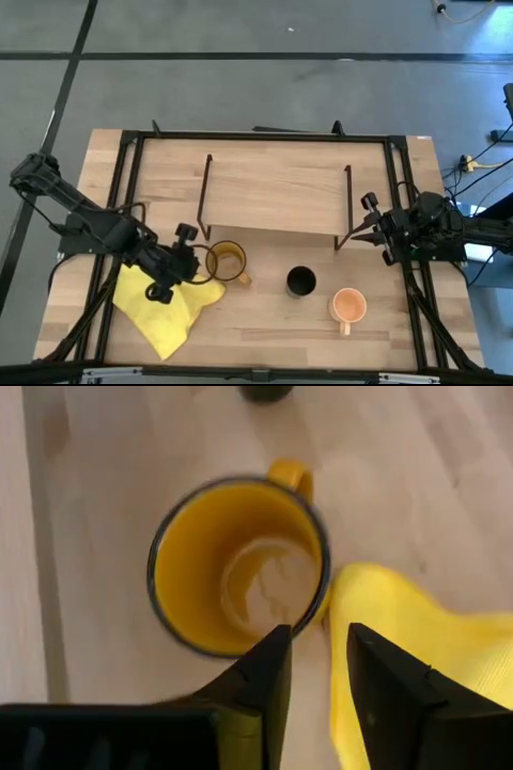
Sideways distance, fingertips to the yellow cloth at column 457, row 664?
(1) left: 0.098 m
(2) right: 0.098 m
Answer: (2) right: 0.098 m
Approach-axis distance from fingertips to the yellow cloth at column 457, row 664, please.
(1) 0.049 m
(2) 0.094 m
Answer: (2) 0.094 m
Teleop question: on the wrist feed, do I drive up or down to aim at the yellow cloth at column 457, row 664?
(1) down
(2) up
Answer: (1) down
